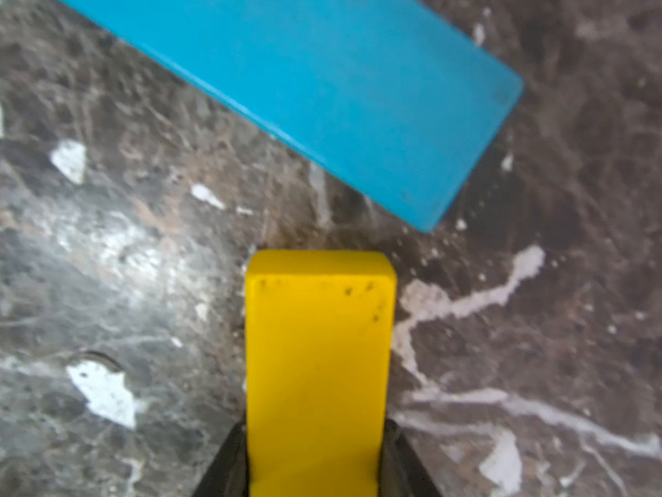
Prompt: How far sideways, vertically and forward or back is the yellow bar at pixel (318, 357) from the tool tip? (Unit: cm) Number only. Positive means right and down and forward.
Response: [+0.1, -3.3, -0.6]

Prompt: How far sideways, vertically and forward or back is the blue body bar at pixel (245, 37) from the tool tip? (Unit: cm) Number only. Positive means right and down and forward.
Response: [-1.1, -8.8, +0.4]

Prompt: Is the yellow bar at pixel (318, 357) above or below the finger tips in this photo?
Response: above

